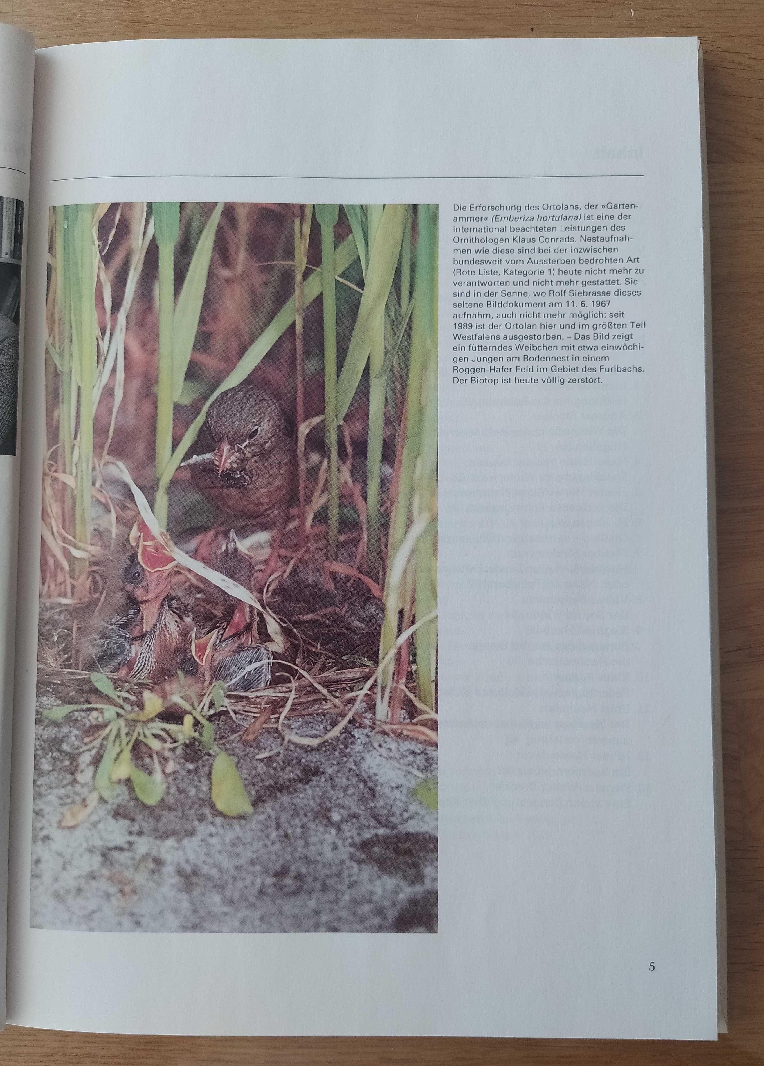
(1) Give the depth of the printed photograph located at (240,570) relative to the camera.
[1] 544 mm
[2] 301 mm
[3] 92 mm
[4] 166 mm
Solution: 2
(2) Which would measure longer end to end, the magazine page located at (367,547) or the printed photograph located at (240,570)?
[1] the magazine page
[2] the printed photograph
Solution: 1
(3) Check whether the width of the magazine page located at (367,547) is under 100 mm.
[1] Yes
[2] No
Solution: 2
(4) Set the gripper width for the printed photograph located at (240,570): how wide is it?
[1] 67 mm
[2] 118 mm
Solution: 2
